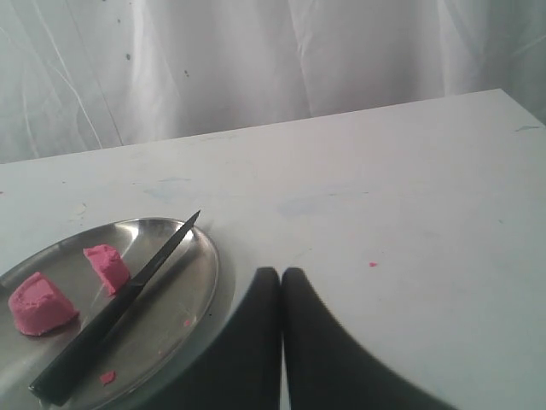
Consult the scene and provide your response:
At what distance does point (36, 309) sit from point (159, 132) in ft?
1.676

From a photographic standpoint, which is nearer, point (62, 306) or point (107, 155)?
point (62, 306)

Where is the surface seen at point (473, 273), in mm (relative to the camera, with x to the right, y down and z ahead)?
(178, 77, 374)

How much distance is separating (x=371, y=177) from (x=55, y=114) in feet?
2.165

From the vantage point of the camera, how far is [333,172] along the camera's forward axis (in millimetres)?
585

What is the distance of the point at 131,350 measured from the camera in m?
0.363

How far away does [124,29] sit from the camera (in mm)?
760

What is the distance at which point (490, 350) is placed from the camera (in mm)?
306

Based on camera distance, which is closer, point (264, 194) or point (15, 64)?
point (264, 194)

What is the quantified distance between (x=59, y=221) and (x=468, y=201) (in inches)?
21.19

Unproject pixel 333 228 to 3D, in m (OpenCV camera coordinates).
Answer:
(0.069, 0.047, 0.470)

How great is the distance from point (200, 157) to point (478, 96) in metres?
0.486

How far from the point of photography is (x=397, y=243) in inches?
16.86

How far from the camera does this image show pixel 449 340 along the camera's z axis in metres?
0.320

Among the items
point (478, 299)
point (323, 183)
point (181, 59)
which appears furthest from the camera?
point (181, 59)

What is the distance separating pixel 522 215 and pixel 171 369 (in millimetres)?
367

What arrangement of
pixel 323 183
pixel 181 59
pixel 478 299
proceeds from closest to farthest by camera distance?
pixel 478 299
pixel 323 183
pixel 181 59

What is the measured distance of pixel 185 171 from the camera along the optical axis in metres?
0.679

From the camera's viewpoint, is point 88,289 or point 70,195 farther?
point 70,195

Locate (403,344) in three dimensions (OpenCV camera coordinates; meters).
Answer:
(0.101, 0.121, 0.323)

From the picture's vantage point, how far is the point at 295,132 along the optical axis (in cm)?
74.0

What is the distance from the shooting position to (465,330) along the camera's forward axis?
1.065 feet

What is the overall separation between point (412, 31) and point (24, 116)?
767 millimetres
